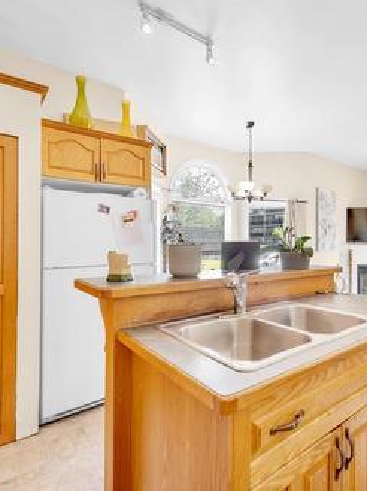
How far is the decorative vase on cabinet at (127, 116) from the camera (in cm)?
286.5
